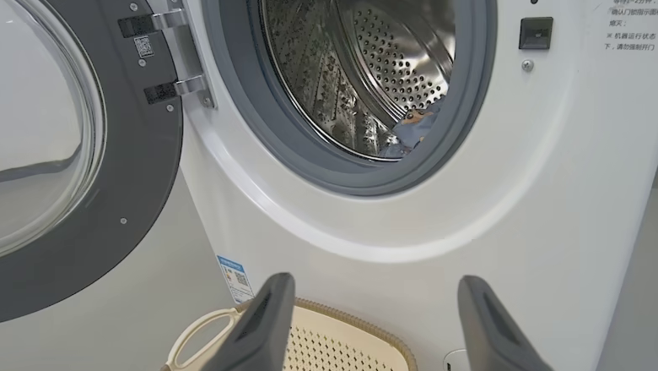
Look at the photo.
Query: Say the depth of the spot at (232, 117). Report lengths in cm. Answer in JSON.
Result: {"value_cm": 53.0}
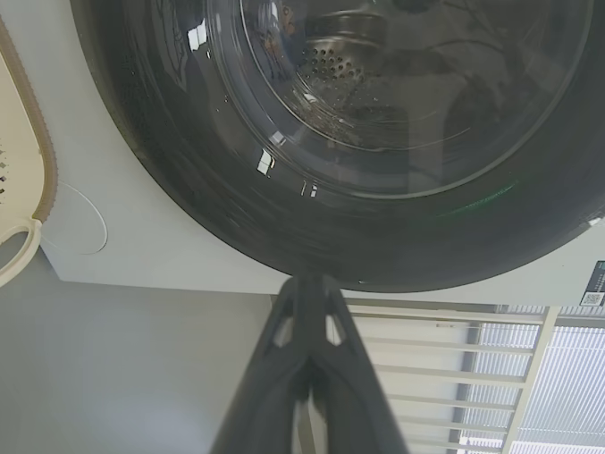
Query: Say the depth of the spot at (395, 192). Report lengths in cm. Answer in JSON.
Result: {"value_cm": 39.9}
